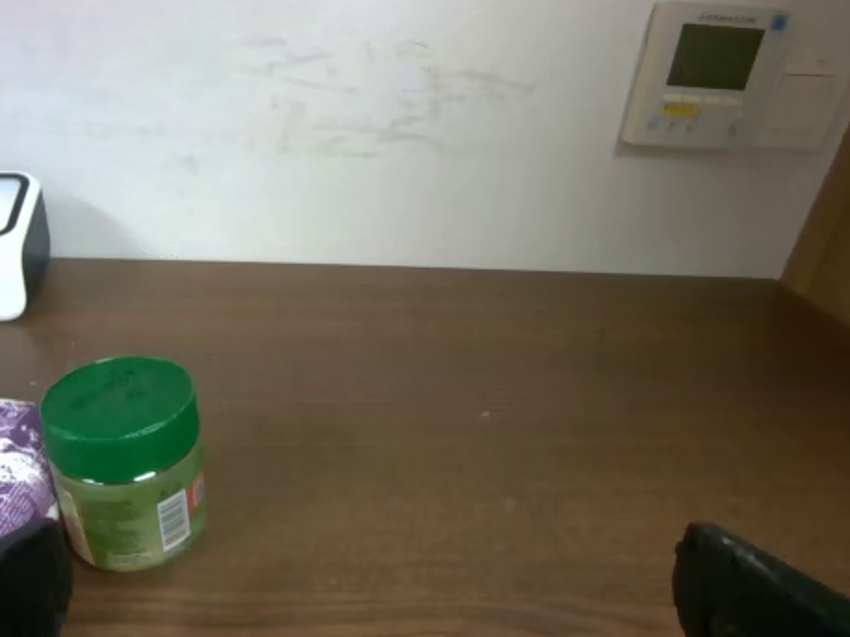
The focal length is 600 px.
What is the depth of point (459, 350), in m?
0.500
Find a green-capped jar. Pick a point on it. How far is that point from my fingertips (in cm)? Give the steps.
Where the fingertips would meet: pixel (364, 553), depth ≈ 9.5 cm
Green-capped jar: pixel (121, 405), depth ≈ 26.5 cm
Forward = object depth - fingertip depth = 26.5 - 9.5 = 17.0 cm
Right of the fingertips ≈ -10.8 cm
Down from the fingertips ≈ -0.2 cm
Total distance = sqrt(forward^2 + right^2 + down^2) = sqrt(17.0^2 + (-10.8)^2 + (-0.2)^2) = 20.1 cm
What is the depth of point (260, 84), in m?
0.548
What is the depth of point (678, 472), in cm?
38.3
